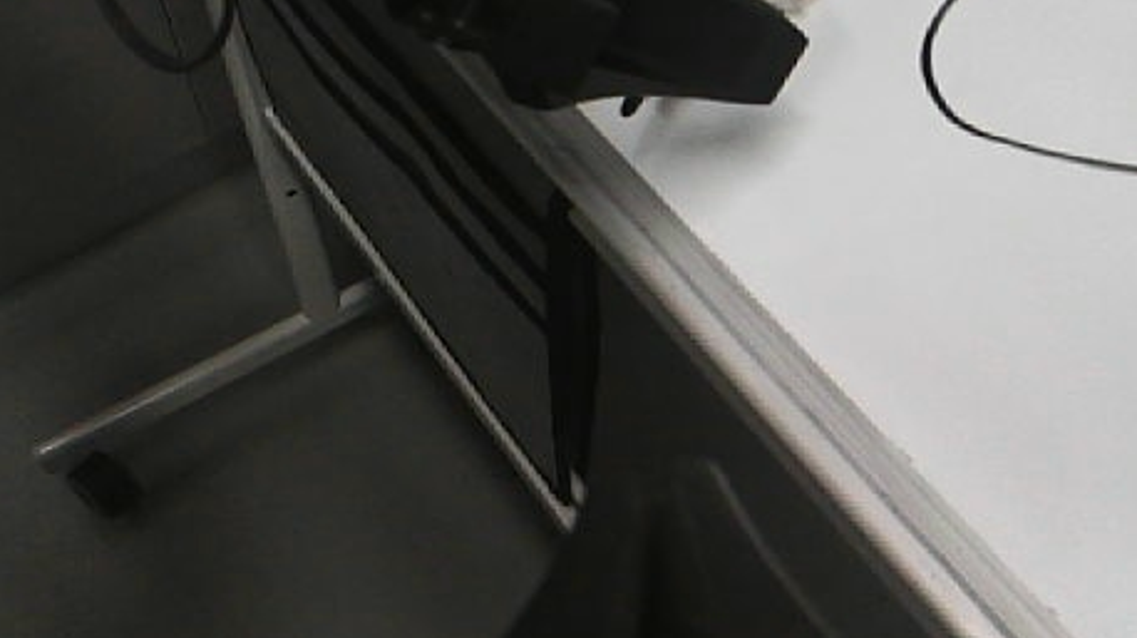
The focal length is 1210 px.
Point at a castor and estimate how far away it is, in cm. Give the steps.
Pixel: (107, 467)
Edges: (78, 459), (131, 512)
Apparent span = sqrt((131 - 78)**2 + (512 - 459)**2) = 75 px
Physical span ~ 7.2 cm
Distance = focal length * physical span / apparent span = 1210 * 7.2 / 75 = 116.2 cm
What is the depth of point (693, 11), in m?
0.277
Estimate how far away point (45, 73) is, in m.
1.152
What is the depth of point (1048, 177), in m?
0.297
